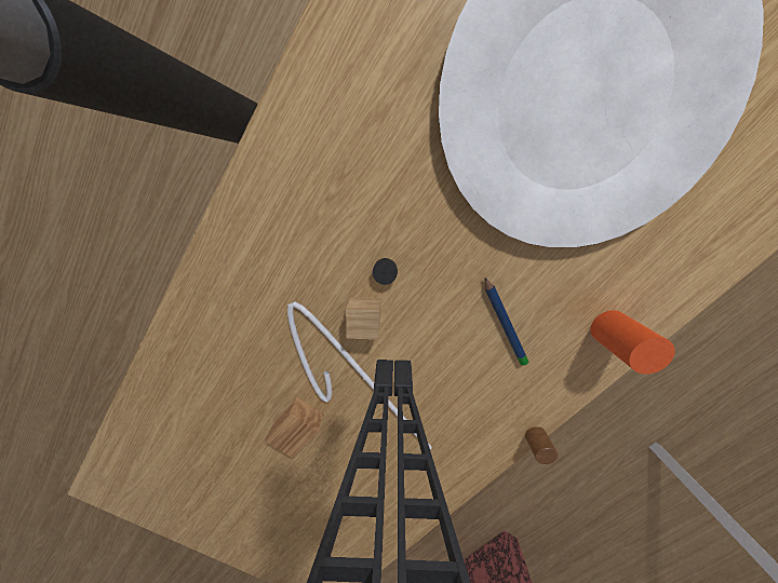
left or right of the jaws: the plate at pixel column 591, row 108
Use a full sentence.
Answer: With respect to the fingers, the plate at pixel column 591, row 108 is located on the right.
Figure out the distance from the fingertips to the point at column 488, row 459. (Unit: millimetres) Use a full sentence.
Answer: The gap from the gripper tips to the point at column 488, row 459 is around 338 mm.
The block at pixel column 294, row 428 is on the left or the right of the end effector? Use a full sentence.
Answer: The lateral correction needed for the block at pixel column 294, row 428 is to the left.
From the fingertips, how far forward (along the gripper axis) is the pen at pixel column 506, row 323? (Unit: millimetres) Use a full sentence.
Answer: In the pointing direction, the distance still to close between the jaws and the pen at pixel column 506, row 323 is 152 mm.
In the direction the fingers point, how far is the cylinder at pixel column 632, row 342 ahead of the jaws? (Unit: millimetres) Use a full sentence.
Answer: Only counting the approach direction, the cylinder at pixel column 632, row 342 is forward of the fingertip plane by 106 mm.
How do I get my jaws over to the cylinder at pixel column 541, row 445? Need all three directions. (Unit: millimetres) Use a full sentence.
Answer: The move that takes the tool tip to the cylinder at pixel column 541, row 445, in its own frame, is 183 mm to the right, 209 mm down and 128 mm forward.
